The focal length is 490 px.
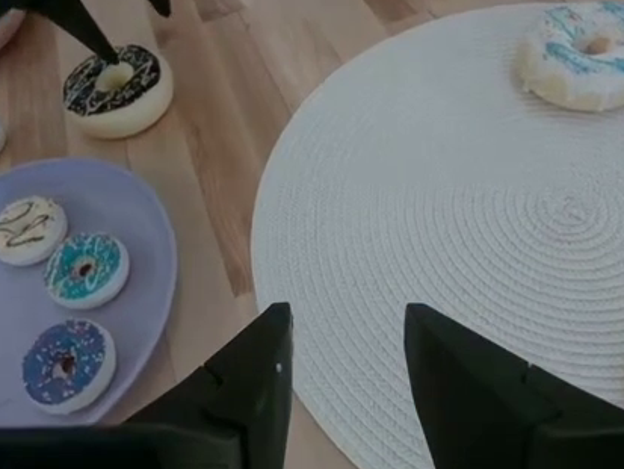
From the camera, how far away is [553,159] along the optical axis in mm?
302

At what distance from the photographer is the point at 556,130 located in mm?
313

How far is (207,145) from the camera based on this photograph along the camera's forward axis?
0.35 m

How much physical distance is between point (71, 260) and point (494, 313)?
0.792 ft

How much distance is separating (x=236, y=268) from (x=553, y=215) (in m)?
0.18

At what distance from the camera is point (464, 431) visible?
77 mm

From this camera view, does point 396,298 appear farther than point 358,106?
No

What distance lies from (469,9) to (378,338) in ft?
0.91

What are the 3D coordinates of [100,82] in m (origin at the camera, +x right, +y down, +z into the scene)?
(-0.156, -0.112, 0.361)

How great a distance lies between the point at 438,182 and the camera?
1.000 ft

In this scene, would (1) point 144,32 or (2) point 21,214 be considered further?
(1) point 144,32

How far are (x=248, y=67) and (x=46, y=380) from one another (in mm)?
263

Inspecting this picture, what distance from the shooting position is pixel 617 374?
0.23m

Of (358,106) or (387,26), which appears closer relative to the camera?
(358,106)

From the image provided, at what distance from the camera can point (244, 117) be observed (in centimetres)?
36.0

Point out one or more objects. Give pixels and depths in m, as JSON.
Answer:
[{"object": "white round mat", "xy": [481, 203], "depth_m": 0.293}]

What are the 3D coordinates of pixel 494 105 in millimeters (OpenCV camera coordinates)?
(121, -86, 330)

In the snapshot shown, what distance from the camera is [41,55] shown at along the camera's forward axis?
437mm
